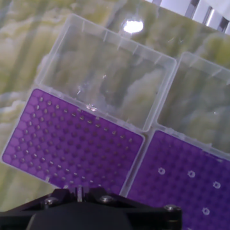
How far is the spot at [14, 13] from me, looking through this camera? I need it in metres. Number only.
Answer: 0.315
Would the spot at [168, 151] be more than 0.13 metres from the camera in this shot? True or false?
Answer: True
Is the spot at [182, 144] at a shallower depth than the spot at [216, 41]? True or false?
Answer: True
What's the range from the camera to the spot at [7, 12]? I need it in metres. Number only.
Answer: 0.315
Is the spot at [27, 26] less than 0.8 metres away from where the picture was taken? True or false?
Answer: True
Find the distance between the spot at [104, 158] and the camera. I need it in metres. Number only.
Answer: 0.278
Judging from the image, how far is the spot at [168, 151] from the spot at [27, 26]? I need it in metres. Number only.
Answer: 0.203
